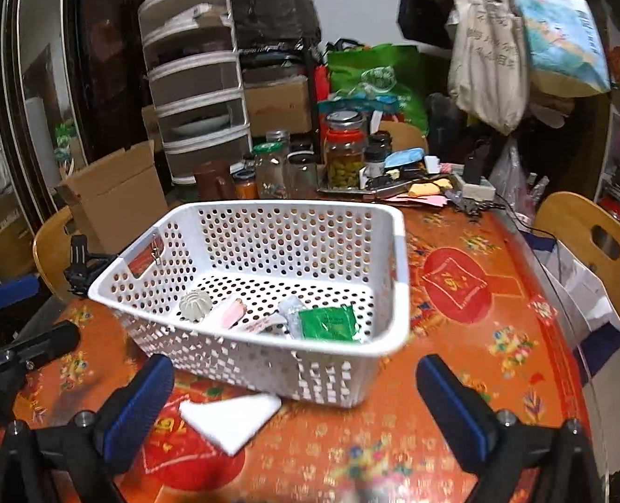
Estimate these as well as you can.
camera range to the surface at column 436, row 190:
0.588 meters.
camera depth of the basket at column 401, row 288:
0.207 meters.
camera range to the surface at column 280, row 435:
0.231 meters.
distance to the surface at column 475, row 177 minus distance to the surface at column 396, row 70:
-0.271 meters.
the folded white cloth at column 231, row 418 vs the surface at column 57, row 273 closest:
The folded white cloth at column 231, row 418.
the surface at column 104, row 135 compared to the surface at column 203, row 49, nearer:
The surface at column 203, row 49.
